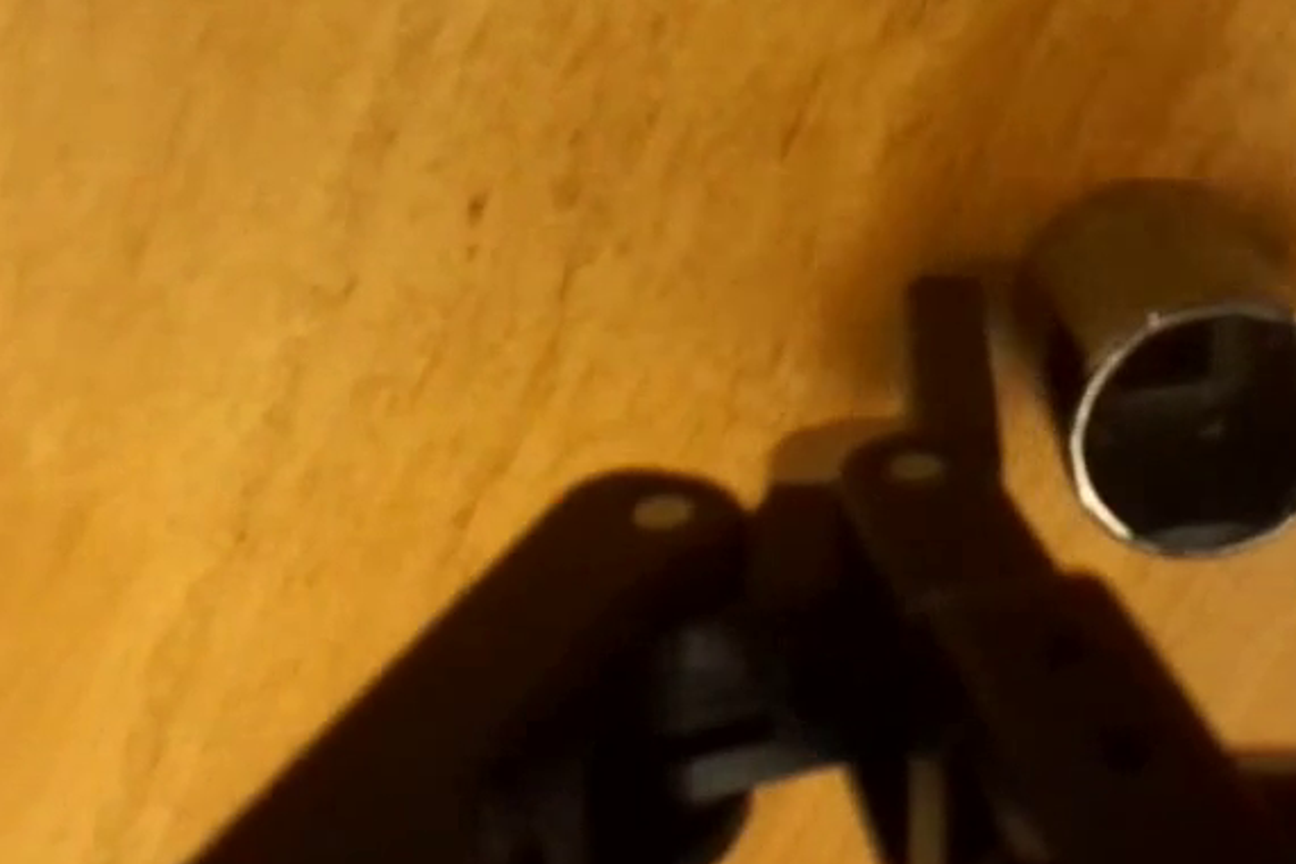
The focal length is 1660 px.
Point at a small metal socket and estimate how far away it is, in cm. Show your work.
Pixel: (1197, 391)
Edge pixels: (1137, 182), (1243, 546)
Size in pixels = √((1243 - 1137)² + (546 - 182)²) = 379 px
Real size ≈ 3.6 cm
Depth = focal length × real size / size in pixels = 1660 × 3.6 / 379 = 15.8 cm
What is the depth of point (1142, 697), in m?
0.092
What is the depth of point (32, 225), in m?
0.154
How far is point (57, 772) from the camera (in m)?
0.176
